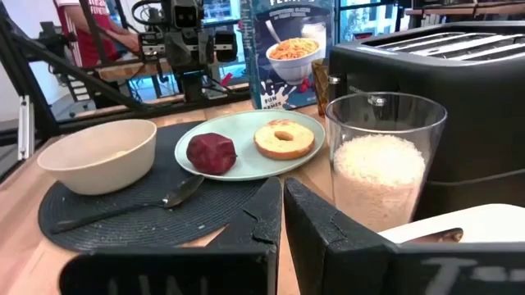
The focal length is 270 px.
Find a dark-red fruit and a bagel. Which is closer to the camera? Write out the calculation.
Dark-red fruit: pixel (210, 152), depth ≈ 37.7 cm
Bagel: pixel (283, 138), depth ≈ 43.6 cm
Compare the depths: 37.7 < 43.6
Answer: dark-red fruit
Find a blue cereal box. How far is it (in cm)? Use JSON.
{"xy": [287, 24], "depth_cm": 55.6}
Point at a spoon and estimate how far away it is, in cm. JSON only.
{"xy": [177, 196], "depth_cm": 34.5}
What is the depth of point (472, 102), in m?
0.21
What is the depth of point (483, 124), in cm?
22.1
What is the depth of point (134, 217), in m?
0.32
